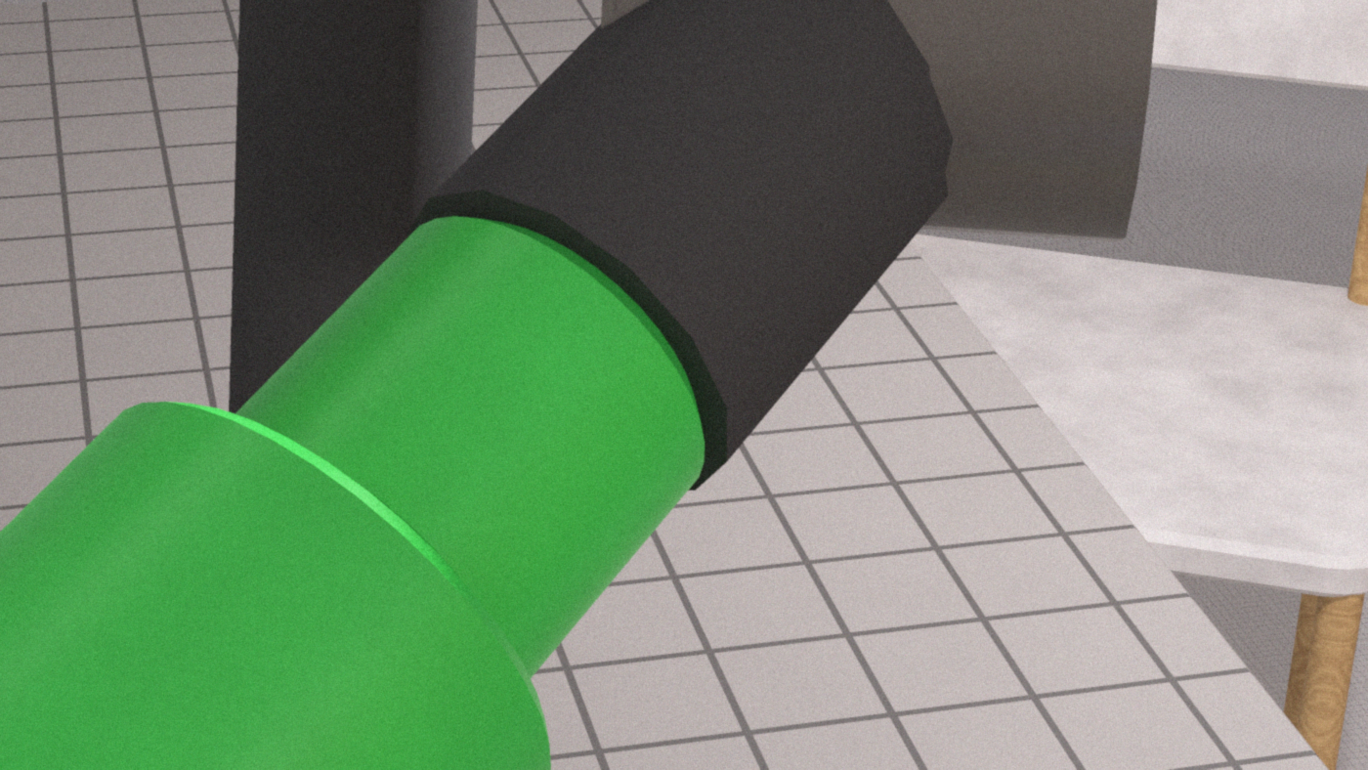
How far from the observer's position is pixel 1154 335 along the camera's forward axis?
188.4cm

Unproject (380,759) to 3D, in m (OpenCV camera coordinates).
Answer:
(-0.029, 0.036, 0.251)

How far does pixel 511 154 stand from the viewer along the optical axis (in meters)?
0.295

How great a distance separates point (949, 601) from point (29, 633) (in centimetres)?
60.7

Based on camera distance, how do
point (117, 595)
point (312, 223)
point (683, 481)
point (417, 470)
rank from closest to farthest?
point (117, 595) → point (417, 470) → point (683, 481) → point (312, 223)

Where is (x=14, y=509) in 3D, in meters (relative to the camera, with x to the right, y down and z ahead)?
(-0.224, 0.042, 0.872)

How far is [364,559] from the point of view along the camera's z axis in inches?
10.00

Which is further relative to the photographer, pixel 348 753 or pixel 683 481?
pixel 683 481

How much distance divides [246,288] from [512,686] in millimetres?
259

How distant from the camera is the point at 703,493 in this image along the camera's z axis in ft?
2.927

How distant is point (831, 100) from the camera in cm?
30.2

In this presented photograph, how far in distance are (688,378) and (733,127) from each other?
29 mm

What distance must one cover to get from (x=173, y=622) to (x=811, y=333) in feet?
0.297

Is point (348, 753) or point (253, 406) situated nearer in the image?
point (348, 753)

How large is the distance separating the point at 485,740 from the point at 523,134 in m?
0.075

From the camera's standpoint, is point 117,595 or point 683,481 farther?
point 683,481

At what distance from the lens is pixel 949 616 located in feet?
2.710

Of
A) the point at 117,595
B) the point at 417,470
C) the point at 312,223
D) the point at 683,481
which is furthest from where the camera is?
the point at 312,223

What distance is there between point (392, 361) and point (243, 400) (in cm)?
24.2

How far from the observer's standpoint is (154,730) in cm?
24.1

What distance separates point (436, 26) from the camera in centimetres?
49.7

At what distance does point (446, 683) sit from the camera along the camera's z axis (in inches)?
10.08

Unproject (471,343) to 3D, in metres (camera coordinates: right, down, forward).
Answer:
(-0.023, -0.004, 0.277)
